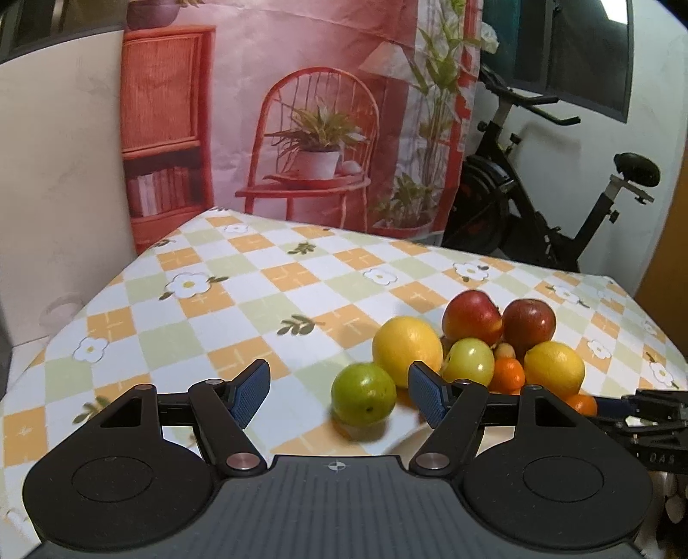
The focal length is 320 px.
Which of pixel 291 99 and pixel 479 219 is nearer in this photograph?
pixel 291 99

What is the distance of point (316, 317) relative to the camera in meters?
0.326

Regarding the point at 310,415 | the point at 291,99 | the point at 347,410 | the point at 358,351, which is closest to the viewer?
the point at 347,410

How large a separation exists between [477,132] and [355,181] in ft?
2.347

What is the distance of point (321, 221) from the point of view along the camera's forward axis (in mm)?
980

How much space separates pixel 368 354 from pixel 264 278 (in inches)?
6.32

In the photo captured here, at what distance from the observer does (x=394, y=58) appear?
2.616 feet

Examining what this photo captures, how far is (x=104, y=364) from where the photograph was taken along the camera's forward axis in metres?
0.227

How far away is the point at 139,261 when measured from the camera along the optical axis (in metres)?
0.378

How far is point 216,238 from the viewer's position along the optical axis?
0.458 metres

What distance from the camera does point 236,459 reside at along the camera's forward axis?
6.1 centimetres

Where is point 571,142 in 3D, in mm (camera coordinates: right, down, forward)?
(1066, -672, 1062)

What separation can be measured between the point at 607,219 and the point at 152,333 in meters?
1.608

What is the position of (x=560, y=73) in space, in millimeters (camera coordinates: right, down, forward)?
(1126, -1097, 1048)

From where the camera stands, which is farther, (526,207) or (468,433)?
(526,207)

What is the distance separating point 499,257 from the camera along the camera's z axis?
4.491ft

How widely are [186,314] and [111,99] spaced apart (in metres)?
0.822
